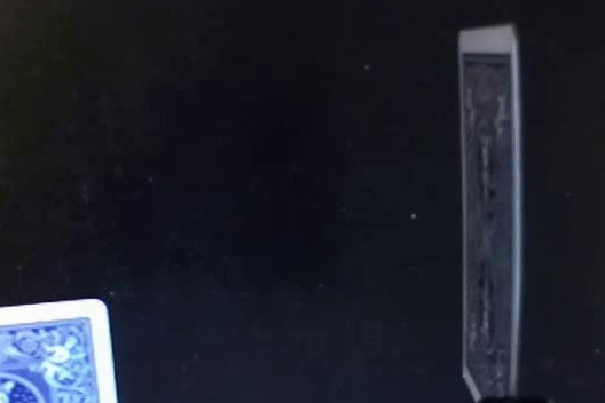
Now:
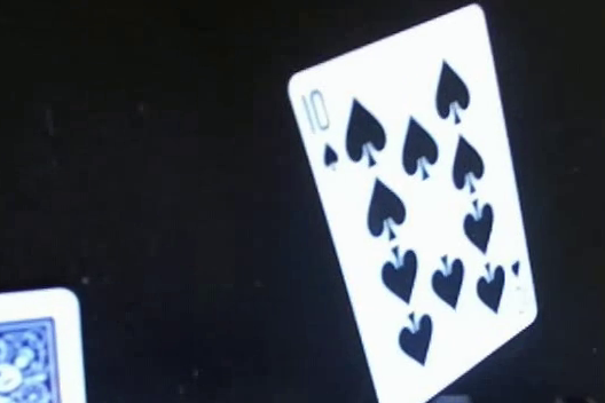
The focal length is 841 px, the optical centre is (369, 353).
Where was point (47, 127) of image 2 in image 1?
[82, 198]
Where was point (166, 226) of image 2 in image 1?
[169, 258]
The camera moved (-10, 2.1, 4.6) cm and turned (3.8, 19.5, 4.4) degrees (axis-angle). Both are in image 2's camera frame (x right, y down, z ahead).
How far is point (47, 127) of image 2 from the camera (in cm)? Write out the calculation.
Same point in image 1: (82, 198)
Lens distortion: small
Corrected for the turn = (82, 198) rotated by (-3.8, -19.5, -4.4) degrees = (-303, 269)
Shift in x = -303 − 47 = -350 px
Pixels from centre = -303 − 369 = -672 px
Depth = (focal length × move right − pixels from centre × move ahead) ÷ shift = (841 × (-10) − (-672) × 4.6) ÷ (-350) = (-8410 − (-3091.2)) ÷ (-350) = -5318.8 ÷ (-350) = 15.2 cm
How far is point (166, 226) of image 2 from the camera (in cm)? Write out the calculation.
Same point in image 1: (169, 258)
Lens distortion: small
Corrected for the turn = (169, 258) rotated by (-3.8, -19.5, -4.4) degrees = (-178, 334)
Shift in x = -178 − 166 = -344 px
Pixels from centre = -178 − 369 = -547 px
Depth = (focal length × move right − pixels from centre × move ahead) ÷ shift = (841 × (-10) − (-547) × 4.6) ÷ (-344) = (-8410 − (-2516.2)) ÷ (-344) = -5893.8 ÷ (-344) = 17.1 cm
